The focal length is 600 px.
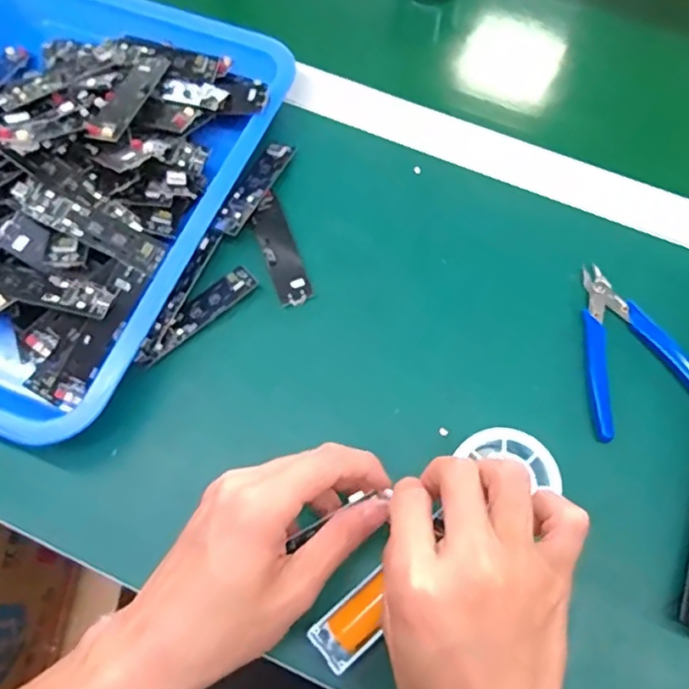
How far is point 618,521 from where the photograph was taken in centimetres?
35.5

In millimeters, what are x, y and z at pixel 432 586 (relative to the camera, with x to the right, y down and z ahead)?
(35, 94, 238)

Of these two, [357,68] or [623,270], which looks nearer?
[623,270]

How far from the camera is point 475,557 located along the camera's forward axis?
9.54 inches

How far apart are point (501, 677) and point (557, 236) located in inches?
11.59

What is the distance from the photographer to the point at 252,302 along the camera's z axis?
411 mm

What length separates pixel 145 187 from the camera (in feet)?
1.373

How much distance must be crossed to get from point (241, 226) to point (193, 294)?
0.058 meters

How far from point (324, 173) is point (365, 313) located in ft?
0.373

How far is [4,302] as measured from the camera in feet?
1.245

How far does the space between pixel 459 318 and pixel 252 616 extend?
0.763 feet

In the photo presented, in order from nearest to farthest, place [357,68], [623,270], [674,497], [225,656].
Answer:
[225,656]
[674,497]
[623,270]
[357,68]

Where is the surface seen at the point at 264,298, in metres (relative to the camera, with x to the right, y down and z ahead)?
(-0.053, -0.032, 0.412)

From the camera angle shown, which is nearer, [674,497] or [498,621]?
[498,621]

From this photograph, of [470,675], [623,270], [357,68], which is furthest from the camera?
[357,68]

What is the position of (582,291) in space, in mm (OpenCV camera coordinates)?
(164, -37, 401)

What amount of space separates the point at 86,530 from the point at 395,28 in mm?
504

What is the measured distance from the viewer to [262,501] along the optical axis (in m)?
0.271

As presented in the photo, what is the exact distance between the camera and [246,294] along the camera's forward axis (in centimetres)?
41.1

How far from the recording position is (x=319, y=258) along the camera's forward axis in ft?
1.370

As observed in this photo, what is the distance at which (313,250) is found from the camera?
16.53 inches

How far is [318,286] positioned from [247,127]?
12.5 cm

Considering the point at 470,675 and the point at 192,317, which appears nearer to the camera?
the point at 470,675
